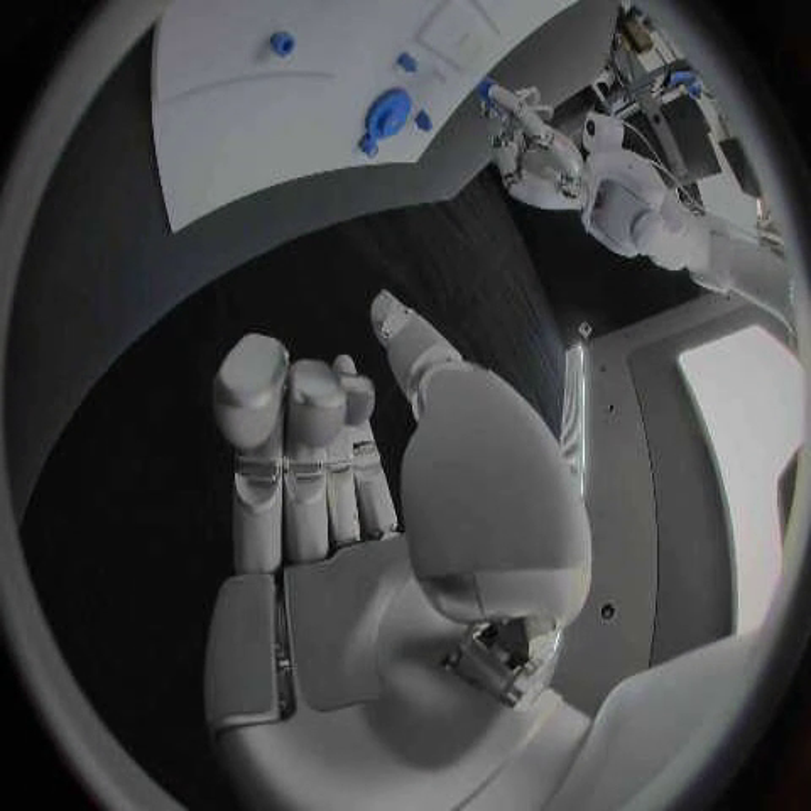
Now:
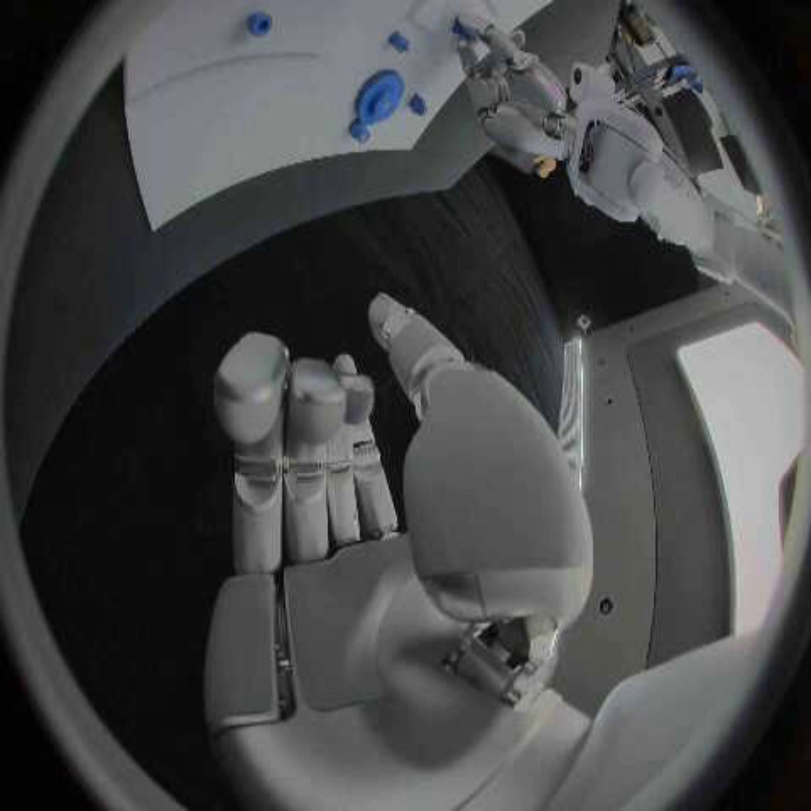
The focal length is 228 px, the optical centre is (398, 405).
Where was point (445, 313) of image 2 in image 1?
[447, 319]
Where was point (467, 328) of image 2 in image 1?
[469, 334]
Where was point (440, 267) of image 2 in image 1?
[442, 274]
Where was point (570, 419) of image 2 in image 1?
[571, 425]
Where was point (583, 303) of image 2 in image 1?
[584, 310]
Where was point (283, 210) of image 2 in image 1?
[295, 218]
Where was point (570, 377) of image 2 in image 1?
[571, 383]
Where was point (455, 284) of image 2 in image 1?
[457, 291]
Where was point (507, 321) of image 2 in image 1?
[509, 328]
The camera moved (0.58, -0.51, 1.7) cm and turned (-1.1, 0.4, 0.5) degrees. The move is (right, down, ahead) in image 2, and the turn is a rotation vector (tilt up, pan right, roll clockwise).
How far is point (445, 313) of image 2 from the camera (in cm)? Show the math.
Same point in image 1: (447, 319)
Lens distortion: too large to triangulate
Depth by eye ≈ 103.5 cm
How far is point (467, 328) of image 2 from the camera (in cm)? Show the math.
Same point in image 1: (469, 334)
Lens distortion: too large to triangulate
Depth by eye ≈ 112.5 cm
